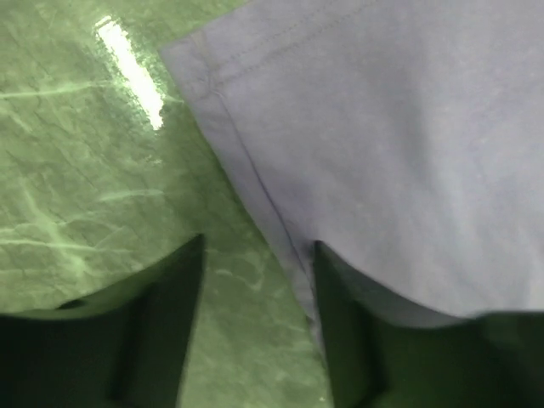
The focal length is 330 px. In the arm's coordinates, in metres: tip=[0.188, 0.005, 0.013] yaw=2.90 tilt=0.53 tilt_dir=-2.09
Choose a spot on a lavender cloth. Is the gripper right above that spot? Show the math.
Lavender cloth: pixel (372, 127)
Where the gripper would land: (255, 238)
Error right in the picture: about 0.050 m
Error up in the picture: about 0.051 m
Picture right, in the arm's axes = (cos(yaw), sin(yaw)) = (cos(2.90), sin(2.90)) = (-0.971, 0.239)
Picture up, in the arm's axes = (-sin(yaw), cos(yaw)) = (-0.239, -0.971)
Move = error right * picture right + error up * picture up = 0.050 * (-0.971, 0.239) + 0.051 * (-0.239, -0.971) = (-0.061, -0.038) m
Goal = tip + move = (0.188, 0.005) + (-0.061, -0.038) = (0.127, -0.033) m
Length of the move = sqrt((-0.061)^2 + (-0.038)^2) = 0.072 m
Lined up (within 0.02 m)? 0.072 >= 0.02, so no
